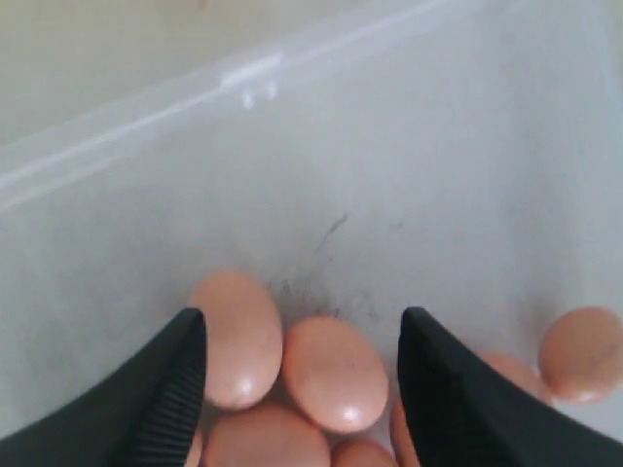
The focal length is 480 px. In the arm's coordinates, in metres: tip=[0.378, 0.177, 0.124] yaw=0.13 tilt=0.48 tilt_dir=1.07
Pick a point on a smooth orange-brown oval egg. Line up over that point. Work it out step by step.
Smooth orange-brown oval egg: pixel (245, 335)
Going straight down, the gripper lands at: (245, 295)
Error right in the picture ≈ 0.000 m
Error up in the picture ≈ -0.015 m
Picture right, in the arm's axes = (cos(yaw), sin(yaw)) = (cos(0.13), sin(0.13)) = (0.992, 0.130)
Picture up, in the arm's axes = (-sin(yaw), cos(yaw)) = (-0.130, 0.992)
Move = error right × picture right + error up × picture up = 0.000 × (0.992, 0.130) + (-0.015) × (-0.130, 0.992) = (0.002, -0.015) m
Target = tip + move = (0.378, 0.177) + (0.002, -0.015) = (0.380, 0.162) m
Distance to move = √(0.002² + (-0.015)²) = 0.015 m
Lined up to begin with (within 0.02 m)? 0.015 < 0.02, so yes
